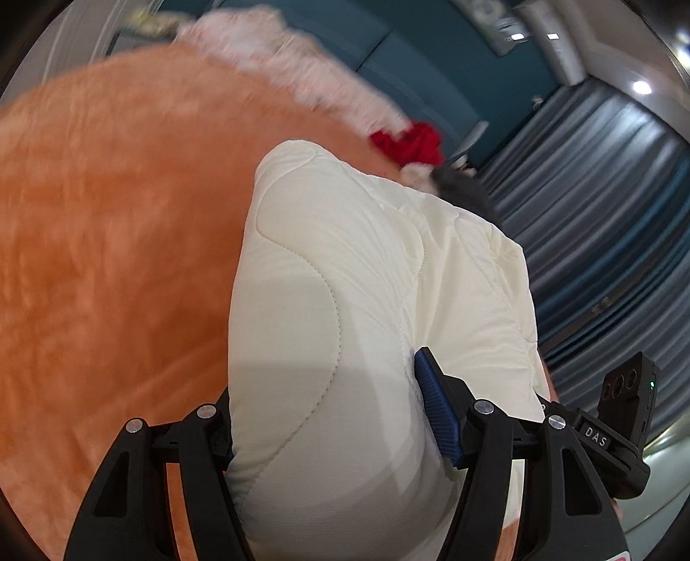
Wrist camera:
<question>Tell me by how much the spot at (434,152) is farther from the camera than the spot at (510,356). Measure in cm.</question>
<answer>Just about 104 cm.</answer>
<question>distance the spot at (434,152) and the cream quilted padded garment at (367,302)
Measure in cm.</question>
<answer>About 134 cm.</answer>
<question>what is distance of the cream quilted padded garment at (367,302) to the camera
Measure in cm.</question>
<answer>10 cm.</answer>
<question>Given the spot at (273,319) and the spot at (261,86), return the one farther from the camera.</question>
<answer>I'd go with the spot at (261,86).</answer>
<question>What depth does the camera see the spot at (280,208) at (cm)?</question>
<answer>Estimated at 11 cm.</answer>
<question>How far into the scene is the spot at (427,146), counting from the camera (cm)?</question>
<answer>The spot at (427,146) sits about 114 cm away.</answer>
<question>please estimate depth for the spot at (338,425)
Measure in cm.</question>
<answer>About 7 cm from the camera.</answer>
